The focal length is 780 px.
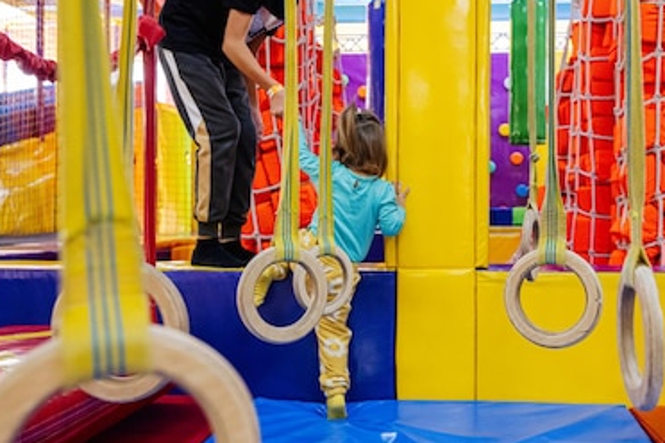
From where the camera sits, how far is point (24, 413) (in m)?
0.44

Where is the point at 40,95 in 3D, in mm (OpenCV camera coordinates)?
(-1880, -823, 5273)

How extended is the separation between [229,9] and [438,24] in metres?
0.61

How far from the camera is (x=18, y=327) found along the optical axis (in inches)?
85.6

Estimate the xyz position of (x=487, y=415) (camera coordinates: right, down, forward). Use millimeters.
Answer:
(405, 507, 2021)

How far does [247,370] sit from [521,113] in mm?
1540

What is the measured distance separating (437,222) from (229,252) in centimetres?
64

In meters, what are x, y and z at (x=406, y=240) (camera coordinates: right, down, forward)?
(0.22, 0.05, 2.24)

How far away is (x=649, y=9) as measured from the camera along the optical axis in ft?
8.80

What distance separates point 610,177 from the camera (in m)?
3.20

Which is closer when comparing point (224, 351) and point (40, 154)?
point (224, 351)

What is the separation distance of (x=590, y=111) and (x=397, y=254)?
1.40 metres

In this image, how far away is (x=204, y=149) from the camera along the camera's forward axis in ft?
8.07

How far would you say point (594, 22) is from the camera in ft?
10.2

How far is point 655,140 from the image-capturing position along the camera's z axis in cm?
263

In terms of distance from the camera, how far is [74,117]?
0.48m

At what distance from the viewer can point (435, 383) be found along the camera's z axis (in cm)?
220

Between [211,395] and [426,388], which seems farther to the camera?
[426,388]

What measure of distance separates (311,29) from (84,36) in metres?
2.91

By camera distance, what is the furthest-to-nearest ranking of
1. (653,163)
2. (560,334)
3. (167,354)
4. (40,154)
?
(40,154), (653,163), (560,334), (167,354)

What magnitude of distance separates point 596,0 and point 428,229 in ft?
5.01

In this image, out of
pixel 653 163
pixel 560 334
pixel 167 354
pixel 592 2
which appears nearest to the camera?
pixel 167 354

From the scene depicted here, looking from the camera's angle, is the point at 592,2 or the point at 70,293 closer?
the point at 70,293
